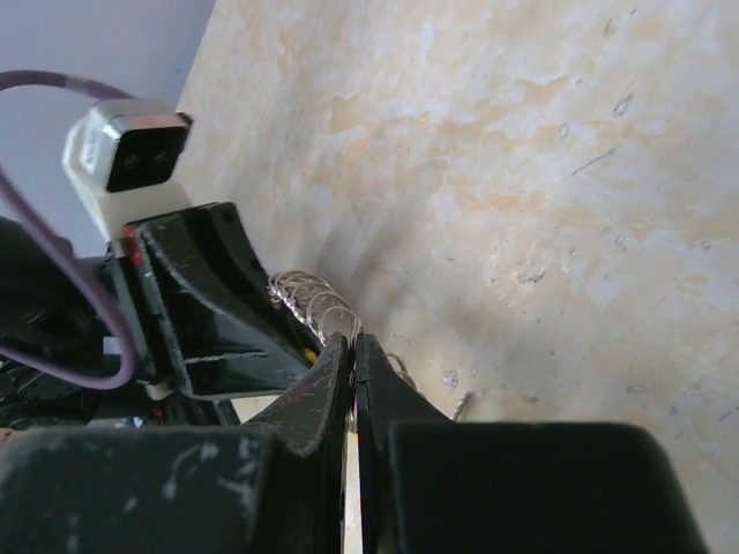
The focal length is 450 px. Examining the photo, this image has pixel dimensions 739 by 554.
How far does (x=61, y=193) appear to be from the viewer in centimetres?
60.0

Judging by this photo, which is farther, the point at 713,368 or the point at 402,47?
the point at 402,47

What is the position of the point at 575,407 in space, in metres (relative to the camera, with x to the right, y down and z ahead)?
(0.085, 0.052, 0.185)

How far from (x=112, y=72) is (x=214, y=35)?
149 millimetres

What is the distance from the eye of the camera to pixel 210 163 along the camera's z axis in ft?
1.535

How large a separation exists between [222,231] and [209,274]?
0.031m

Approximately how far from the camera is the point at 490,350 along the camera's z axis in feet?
0.708

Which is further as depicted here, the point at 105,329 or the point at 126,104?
the point at 105,329

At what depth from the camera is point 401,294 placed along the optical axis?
26.0 cm

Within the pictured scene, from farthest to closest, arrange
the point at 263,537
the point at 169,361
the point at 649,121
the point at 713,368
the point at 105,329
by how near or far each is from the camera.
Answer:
the point at 105,329
the point at 169,361
the point at 649,121
the point at 713,368
the point at 263,537

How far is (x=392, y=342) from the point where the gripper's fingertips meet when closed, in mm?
114

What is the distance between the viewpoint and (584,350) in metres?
0.185

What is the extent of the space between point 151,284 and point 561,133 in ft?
0.697

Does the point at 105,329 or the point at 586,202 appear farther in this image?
the point at 105,329

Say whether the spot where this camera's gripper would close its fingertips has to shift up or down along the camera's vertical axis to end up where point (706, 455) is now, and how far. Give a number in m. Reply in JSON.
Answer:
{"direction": "down", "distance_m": 0.040}

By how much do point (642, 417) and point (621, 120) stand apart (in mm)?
120

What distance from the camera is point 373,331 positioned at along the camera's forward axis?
0.271 metres

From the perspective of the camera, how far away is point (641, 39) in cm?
18.6

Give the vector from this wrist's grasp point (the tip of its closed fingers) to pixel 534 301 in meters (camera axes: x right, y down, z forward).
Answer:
(0.078, -0.011, 0.055)

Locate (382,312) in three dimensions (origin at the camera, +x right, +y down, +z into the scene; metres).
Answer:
(0.008, 0.019, 0.269)

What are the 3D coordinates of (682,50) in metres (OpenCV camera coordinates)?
(0.122, -0.090, 0.175)

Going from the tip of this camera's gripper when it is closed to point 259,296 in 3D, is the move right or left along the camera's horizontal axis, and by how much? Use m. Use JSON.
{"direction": "left", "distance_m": 0.057}

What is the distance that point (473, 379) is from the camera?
220mm

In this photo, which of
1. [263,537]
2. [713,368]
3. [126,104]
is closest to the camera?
[263,537]

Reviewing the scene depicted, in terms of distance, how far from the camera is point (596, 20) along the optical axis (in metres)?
0.200

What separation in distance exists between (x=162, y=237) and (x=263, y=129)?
20.4cm

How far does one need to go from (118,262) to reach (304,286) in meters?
0.112
